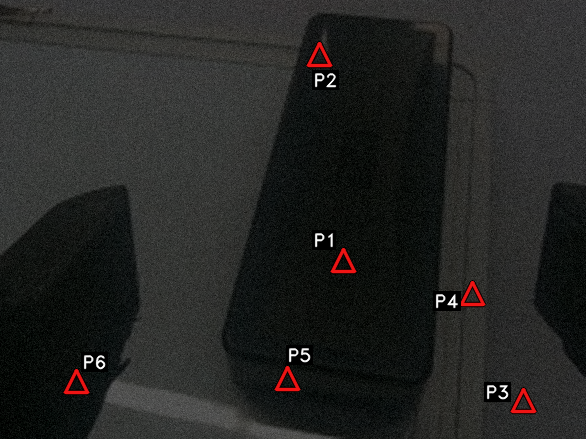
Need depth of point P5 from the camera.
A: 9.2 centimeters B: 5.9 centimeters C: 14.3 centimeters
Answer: C
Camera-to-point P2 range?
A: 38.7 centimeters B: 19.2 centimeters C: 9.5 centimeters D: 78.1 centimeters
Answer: B
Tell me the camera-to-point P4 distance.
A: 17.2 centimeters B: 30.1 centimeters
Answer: A
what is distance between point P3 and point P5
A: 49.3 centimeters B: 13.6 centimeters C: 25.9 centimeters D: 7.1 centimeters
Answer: D
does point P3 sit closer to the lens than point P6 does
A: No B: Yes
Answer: A
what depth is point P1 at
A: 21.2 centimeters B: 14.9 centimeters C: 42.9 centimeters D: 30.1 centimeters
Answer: B
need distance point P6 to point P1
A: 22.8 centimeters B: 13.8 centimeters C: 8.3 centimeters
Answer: C
